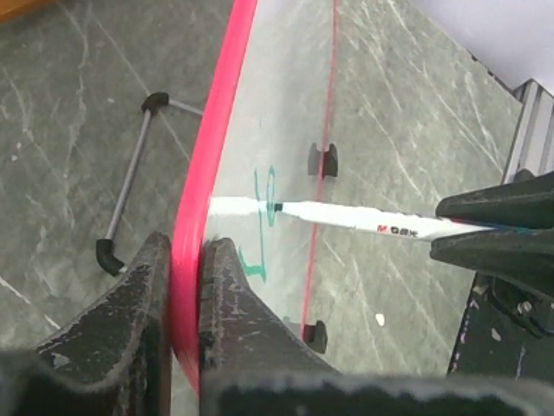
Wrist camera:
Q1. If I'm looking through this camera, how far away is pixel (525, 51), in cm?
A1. It's 82.1 cm away.

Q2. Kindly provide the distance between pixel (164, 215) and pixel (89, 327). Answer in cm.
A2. Estimated: 35.4 cm.

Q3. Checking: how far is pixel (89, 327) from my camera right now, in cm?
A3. Roughly 8.9 cm from the viewpoint.

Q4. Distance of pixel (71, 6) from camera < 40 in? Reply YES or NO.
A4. YES.

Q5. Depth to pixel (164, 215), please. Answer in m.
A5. Roughly 0.438 m from the viewpoint.

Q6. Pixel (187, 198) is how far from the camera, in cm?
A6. It's 13.6 cm away.

